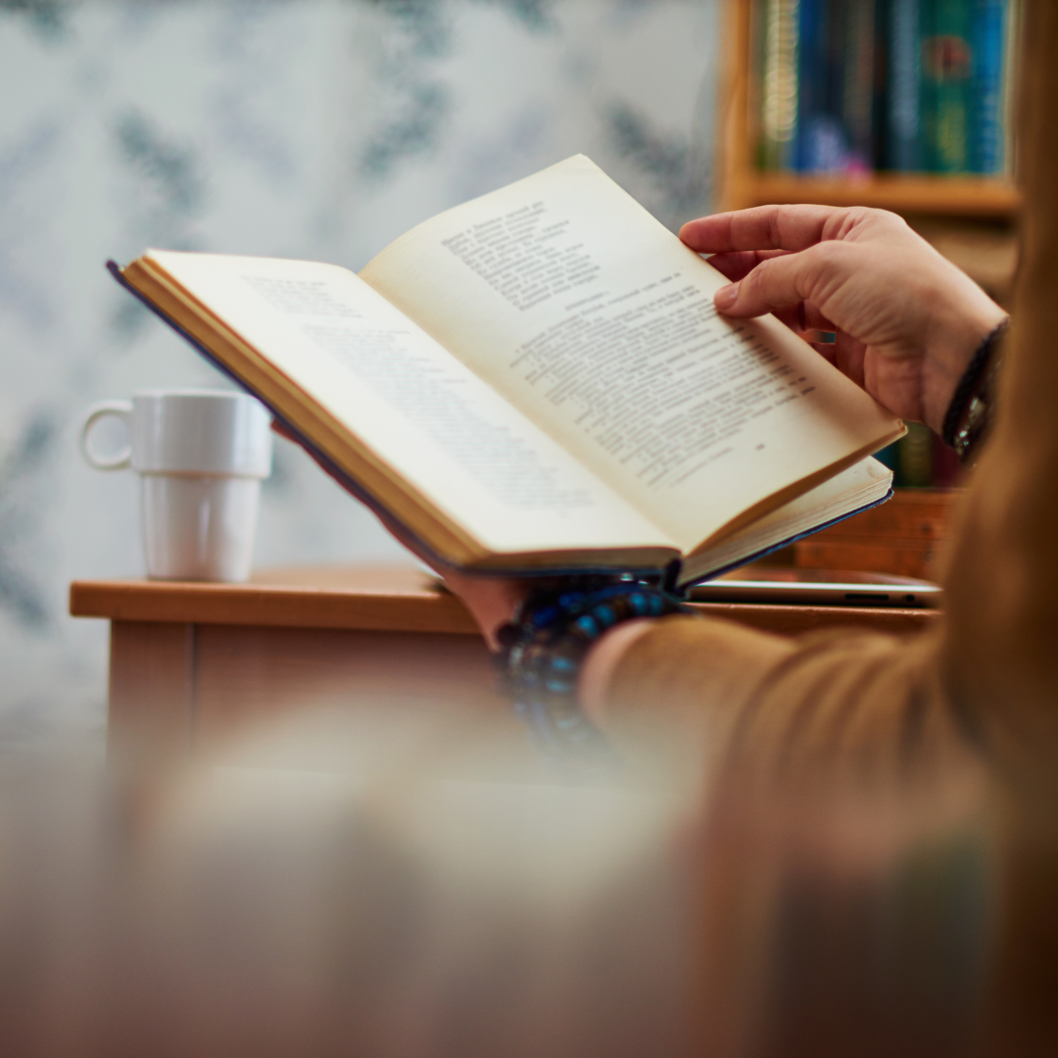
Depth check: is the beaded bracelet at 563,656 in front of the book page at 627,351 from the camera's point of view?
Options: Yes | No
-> Yes
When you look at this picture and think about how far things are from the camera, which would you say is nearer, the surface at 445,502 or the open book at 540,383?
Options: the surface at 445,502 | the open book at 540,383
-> the surface at 445,502
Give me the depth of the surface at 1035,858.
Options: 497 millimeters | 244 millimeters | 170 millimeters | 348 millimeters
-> 348 millimeters
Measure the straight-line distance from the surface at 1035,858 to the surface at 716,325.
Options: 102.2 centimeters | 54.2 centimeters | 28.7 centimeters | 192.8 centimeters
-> 28.7 centimeters
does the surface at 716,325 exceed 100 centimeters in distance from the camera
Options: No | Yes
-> No
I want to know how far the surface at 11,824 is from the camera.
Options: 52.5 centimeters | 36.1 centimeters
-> 36.1 centimeters
